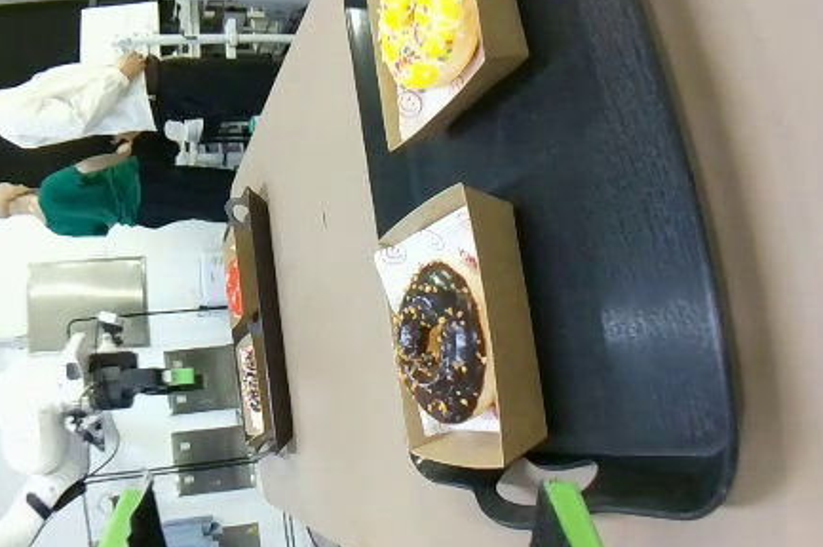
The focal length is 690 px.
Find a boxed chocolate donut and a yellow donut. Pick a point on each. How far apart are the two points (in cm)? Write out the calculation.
Boxed chocolate donut: pixel (451, 274), depth ≈ 35.9 cm
Yellow donut: pixel (426, 8), depth ≈ 35.5 cm
Offset across the image ≈ 14.8 cm
Depth offset = 35.9 − 35.5 = 0.4 cm
Total distance = √(offset across the image² + depth offset²) = √(14.8² + 0.4²) = 14.8 cm
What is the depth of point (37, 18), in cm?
412.2
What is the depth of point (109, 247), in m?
4.216
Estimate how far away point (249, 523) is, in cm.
420.7
